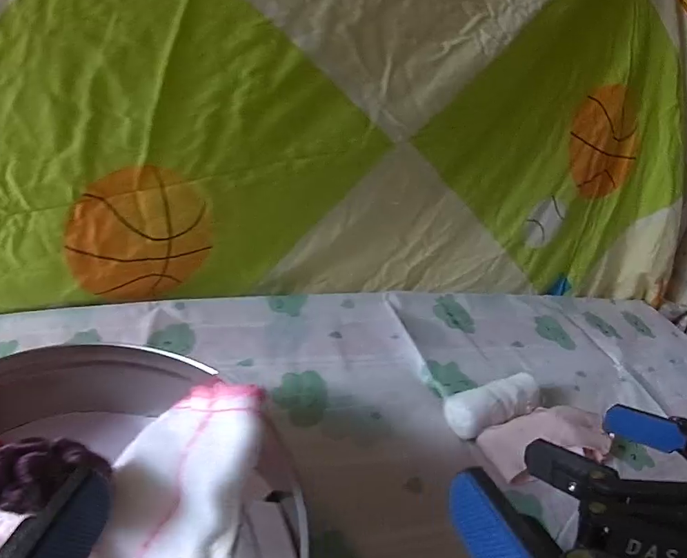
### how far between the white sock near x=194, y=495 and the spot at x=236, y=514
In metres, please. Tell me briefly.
About 0.017 m, straight-line.

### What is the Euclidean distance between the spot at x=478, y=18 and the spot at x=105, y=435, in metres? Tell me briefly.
Roughly 0.484 m.

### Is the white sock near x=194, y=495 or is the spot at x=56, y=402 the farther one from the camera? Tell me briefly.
The more distant is the spot at x=56, y=402.

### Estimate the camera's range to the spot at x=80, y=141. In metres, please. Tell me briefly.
0.299 m from the camera.

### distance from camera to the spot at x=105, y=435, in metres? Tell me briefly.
Depth: 0.233 m.

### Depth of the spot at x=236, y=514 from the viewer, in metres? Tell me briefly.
0.136 m.

